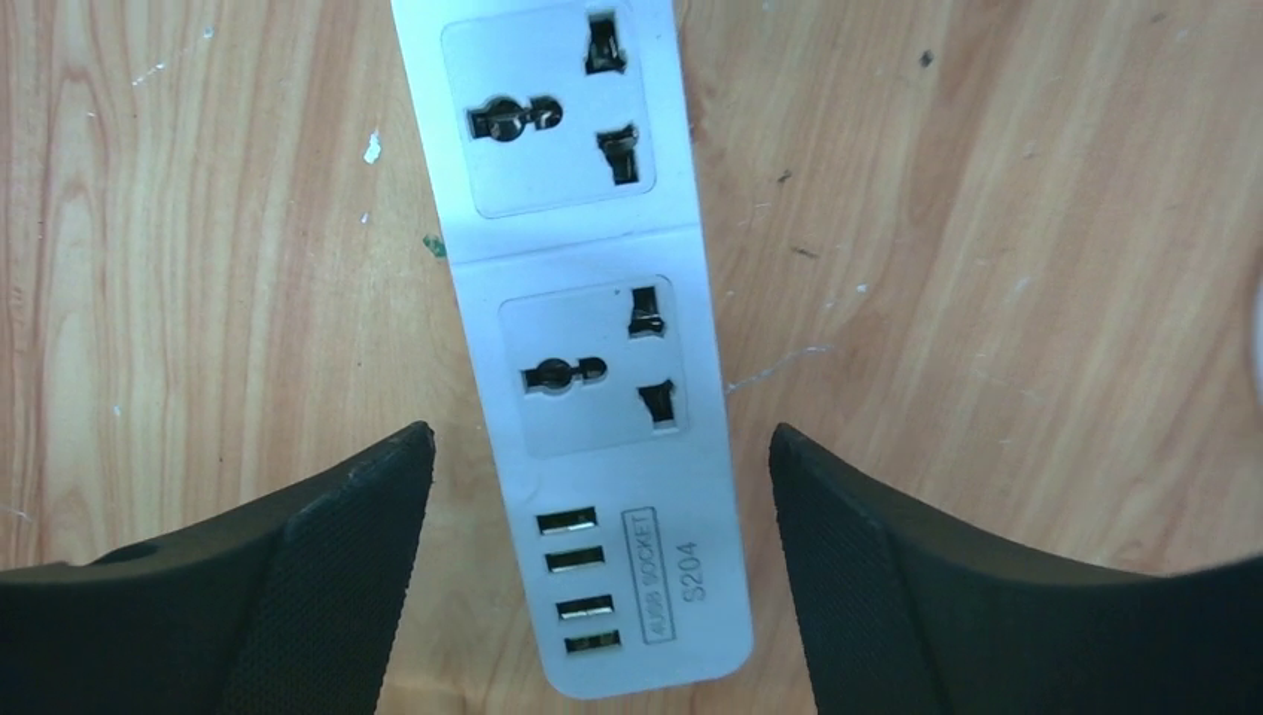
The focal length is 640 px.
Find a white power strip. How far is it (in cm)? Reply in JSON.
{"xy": [545, 82], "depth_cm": 11.4}
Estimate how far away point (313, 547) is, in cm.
9.2
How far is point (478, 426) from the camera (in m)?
0.161
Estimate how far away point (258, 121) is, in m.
0.141
